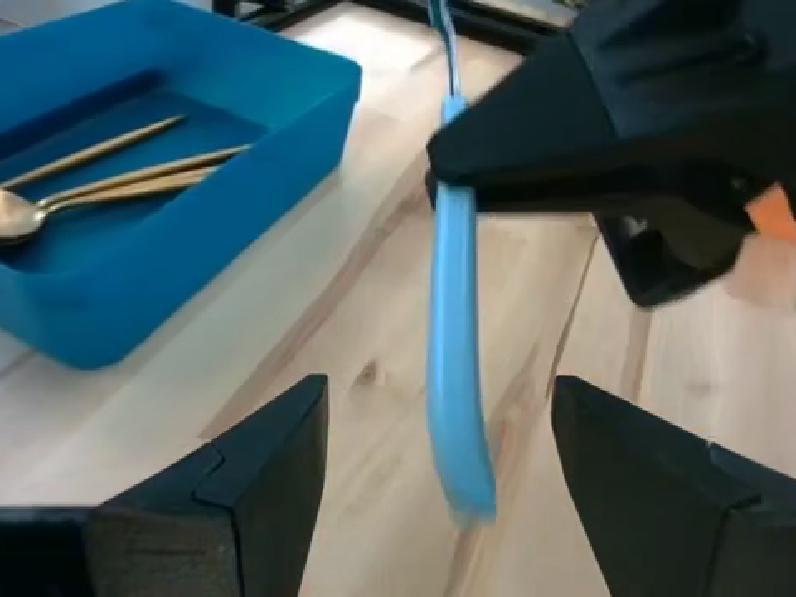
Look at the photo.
how much the gripper must go left-right, up-down and front-back for touching the light-blue handle at 451,299? (in m)
Answer:
0.001 m right, 0.021 m up and 0.001 m back, relative to the hand.
